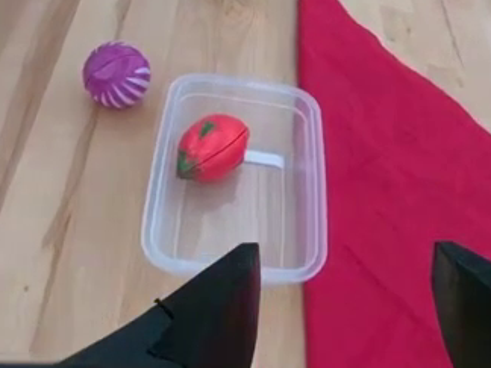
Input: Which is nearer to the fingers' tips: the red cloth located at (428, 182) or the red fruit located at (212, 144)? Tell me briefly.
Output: The red fruit.
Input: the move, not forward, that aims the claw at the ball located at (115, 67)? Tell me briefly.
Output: About 15.7 cm left and 0.2 cm up.
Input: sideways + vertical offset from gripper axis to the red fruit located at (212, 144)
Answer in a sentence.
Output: Move the gripper 7.4 cm left and 4.8 cm down.
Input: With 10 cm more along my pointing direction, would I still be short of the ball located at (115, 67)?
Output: Yep
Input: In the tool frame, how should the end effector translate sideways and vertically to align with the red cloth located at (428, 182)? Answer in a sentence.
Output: Move 10.9 cm right and 10.5 cm down.
